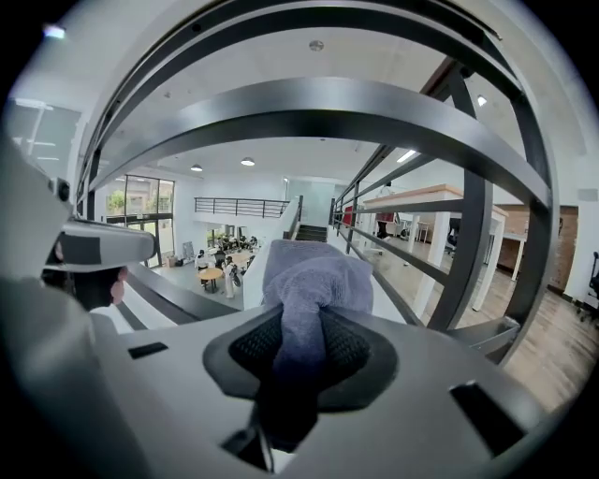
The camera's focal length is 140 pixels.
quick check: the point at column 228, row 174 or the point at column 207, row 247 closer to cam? The point at column 228, row 174 is nearer.
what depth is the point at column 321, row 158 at Depth: 5.8 metres.
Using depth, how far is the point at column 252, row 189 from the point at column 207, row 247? I'd say 5.5 metres.
